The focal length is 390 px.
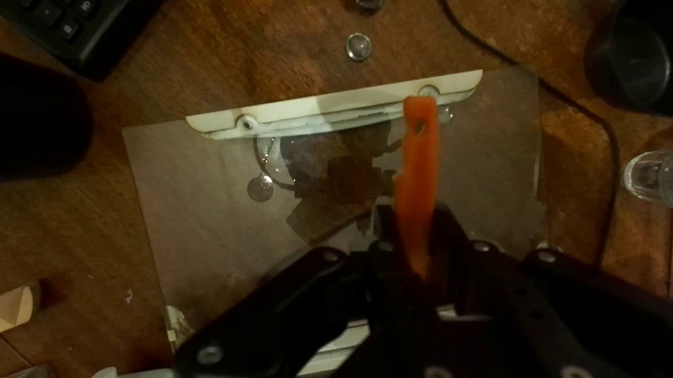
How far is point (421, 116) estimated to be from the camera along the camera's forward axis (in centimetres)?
14.5

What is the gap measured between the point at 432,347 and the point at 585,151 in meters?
0.296

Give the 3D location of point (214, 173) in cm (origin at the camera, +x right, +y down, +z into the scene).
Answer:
(-8.9, -1.2, 27.6)

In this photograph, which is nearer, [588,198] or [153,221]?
[153,221]

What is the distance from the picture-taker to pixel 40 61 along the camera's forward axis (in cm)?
27.3

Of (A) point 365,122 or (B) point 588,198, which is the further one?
(B) point 588,198

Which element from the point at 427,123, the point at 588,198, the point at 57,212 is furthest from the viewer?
the point at 588,198

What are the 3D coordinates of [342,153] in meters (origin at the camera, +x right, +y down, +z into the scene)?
(0.002, -0.028, 0.291)

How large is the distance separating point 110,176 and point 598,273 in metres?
0.299

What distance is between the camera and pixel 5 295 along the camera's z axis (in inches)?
10.75

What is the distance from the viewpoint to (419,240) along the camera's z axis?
0.513 feet

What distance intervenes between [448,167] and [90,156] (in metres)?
0.266

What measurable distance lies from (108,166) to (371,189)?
19.5 centimetres

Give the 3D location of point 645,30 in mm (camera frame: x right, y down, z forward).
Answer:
(235, -123, 297)

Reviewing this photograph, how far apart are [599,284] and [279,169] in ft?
0.719

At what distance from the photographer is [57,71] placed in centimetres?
27.4

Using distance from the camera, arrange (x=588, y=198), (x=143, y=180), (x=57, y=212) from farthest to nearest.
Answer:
(x=588, y=198) → (x=57, y=212) → (x=143, y=180)

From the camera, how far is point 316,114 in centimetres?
25.3

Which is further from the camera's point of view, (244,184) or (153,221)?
(244,184)

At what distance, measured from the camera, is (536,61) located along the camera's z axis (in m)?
0.296

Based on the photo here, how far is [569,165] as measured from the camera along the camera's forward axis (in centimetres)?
30.5

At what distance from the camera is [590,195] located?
0.309 metres

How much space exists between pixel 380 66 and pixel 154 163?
17.3cm
